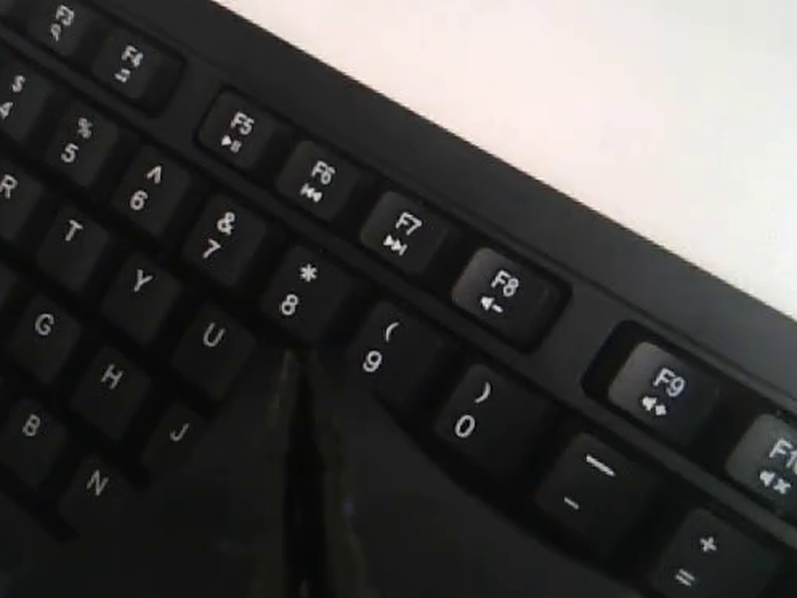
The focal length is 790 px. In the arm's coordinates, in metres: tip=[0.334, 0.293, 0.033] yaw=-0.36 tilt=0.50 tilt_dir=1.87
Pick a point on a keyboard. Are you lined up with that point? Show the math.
Keyboard: pixel (72, 193)
Going straight down, the gripper lands at: (340, 415)
Offset right in the image ≈ -0.060 m
Offset up in the image ≈ 0.041 m
Image right, in the arm's axes = (cos(yaw), sin(yaw)) = (cos(-0.36), sin(-0.36)) = (0.936, -0.352)
Image up, in the arm's axes = (-sin(yaw), cos(yaw)) = (0.352, 0.936)
Move = offset right · image right + offset up · image up = -0.060 · (0.936, -0.352) + 0.041 · (0.352, 0.936) = (-0.042, 0.059) m
Target = tip + move = (0.334, 0.293) + (-0.042, 0.059) = (0.292, 0.352) m
Distance to move = √((-0.042)² + 0.059²) = 0.072 m
Lined up (within 0.02 m)? 0.072 ≥ 0.02, so no
